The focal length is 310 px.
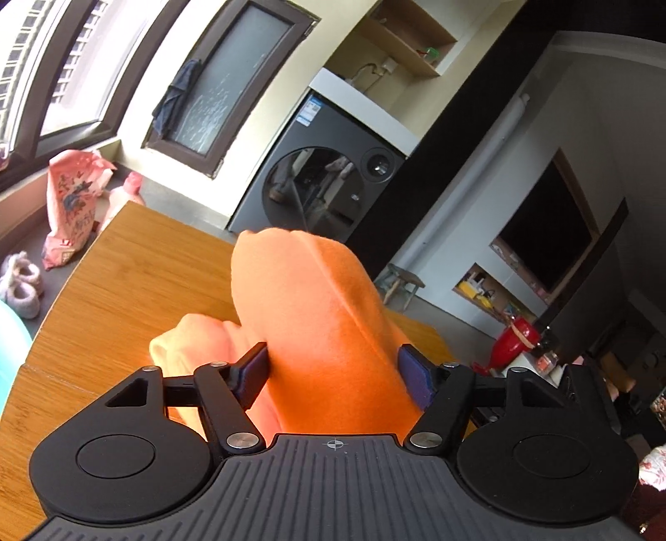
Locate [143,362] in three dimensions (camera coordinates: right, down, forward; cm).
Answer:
(-14.6, 7.0, 19.6)

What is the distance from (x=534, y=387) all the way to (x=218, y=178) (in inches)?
69.39

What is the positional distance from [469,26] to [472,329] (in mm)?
2800

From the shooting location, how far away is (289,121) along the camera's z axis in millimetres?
1465

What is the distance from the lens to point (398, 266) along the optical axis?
2.210 m

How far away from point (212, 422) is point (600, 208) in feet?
13.228

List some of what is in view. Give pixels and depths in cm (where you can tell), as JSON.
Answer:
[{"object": "orange fleece garment", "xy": [325, 316]}, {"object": "grey washing machine", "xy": [328, 183], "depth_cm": 165.8}, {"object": "small stool", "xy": [399, 283], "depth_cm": 214.8}, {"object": "pink sack", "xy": [70, 207]}, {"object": "wooden table", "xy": [124, 271], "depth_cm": 25.3}]

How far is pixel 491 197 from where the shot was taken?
2256mm

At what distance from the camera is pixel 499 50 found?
54.26 inches

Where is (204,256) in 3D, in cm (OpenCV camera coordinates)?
(-16.2, -1.8, 36.0)

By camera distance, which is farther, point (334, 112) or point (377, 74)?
point (377, 74)

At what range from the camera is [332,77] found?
4.550ft

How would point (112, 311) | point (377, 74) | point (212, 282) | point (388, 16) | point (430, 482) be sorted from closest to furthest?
point (430, 482) → point (112, 311) → point (212, 282) → point (388, 16) → point (377, 74)

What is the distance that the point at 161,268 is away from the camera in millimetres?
294

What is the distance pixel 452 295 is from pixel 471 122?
5.112 feet

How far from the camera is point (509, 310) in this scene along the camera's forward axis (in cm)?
296.9

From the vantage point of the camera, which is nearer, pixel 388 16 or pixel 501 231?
pixel 388 16

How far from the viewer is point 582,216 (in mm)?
2578
